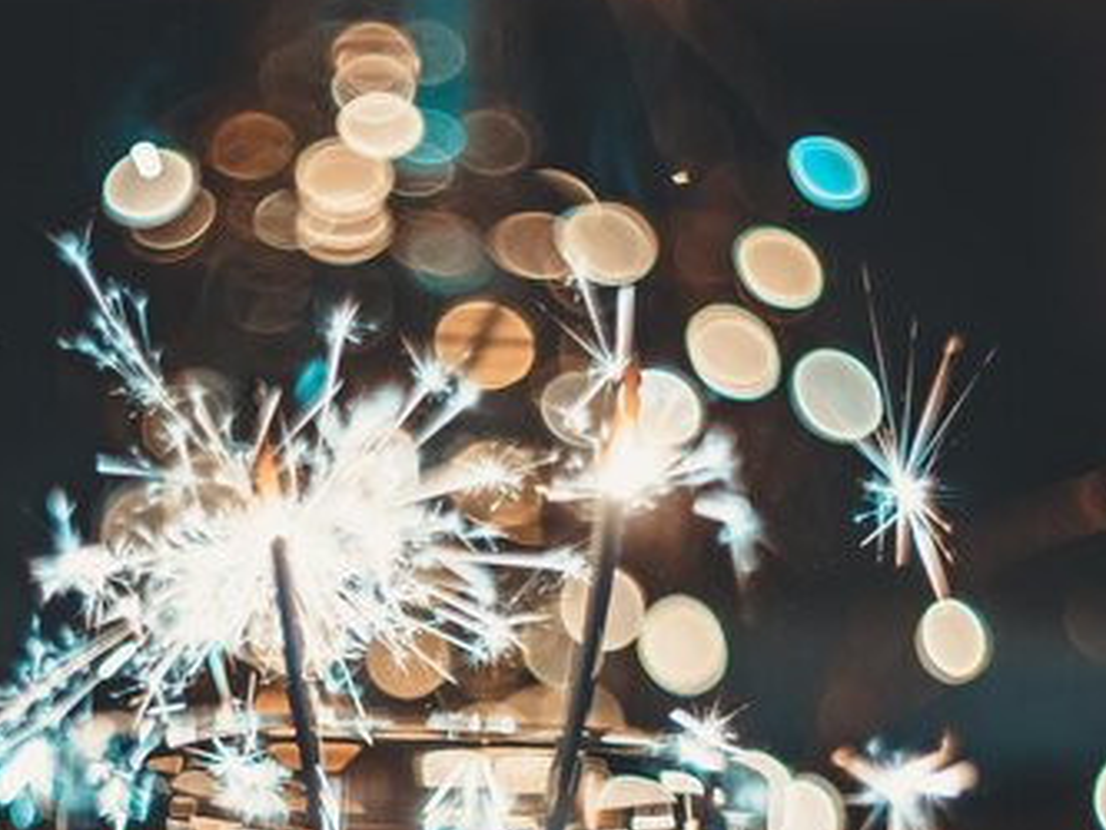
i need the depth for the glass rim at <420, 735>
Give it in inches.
16.3 in
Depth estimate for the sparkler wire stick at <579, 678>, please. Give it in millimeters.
388 mm
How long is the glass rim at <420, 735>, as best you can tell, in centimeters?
8.2 cm
